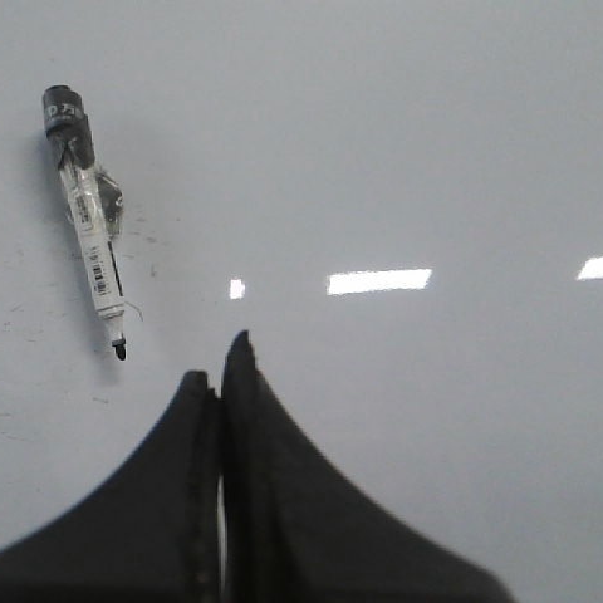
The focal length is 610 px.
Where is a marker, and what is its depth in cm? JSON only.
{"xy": [92, 194], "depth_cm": 30.4}
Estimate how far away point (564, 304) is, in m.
0.332
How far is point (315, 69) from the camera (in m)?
0.341
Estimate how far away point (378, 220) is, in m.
0.334
